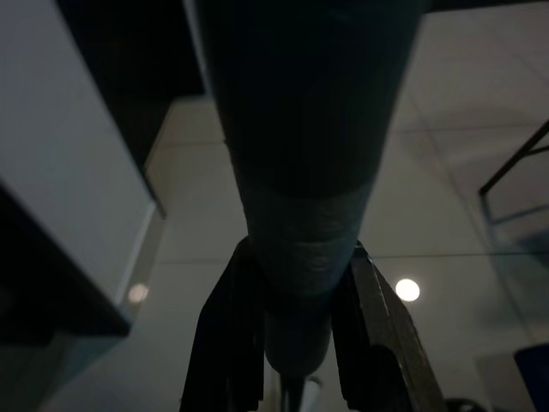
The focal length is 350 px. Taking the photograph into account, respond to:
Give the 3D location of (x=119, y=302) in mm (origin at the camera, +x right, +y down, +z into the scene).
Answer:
(-349, 224, 779)

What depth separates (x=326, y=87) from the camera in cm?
4.8

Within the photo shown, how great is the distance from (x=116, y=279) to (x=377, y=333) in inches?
31.95

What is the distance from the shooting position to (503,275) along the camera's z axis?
85.0 centimetres

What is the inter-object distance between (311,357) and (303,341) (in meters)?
0.014

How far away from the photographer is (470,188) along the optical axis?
1.018 metres

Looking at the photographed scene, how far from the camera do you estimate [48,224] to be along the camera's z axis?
0.568 m

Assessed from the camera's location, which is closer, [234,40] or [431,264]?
[234,40]

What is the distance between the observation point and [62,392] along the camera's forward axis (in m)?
0.789

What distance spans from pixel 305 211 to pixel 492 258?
3.269ft

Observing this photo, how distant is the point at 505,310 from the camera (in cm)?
80.8

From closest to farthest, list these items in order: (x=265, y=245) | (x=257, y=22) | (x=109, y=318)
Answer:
(x=257, y=22), (x=265, y=245), (x=109, y=318)

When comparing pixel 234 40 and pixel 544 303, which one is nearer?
pixel 234 40

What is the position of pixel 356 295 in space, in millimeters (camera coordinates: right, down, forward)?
(17, 19, 71)

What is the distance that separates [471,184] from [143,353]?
100.9 centimetres

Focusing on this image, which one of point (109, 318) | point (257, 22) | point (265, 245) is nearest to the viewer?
point (257, 22)

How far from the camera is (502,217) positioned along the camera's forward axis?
3.102ft

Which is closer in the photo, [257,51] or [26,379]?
[257,51]

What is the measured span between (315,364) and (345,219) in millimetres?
66

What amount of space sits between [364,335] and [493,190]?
1.132 meters

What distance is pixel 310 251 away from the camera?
0.062 meters

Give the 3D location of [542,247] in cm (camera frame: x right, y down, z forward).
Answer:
(69.1, 11.5, 88.3)

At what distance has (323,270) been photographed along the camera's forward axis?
2.65 inches
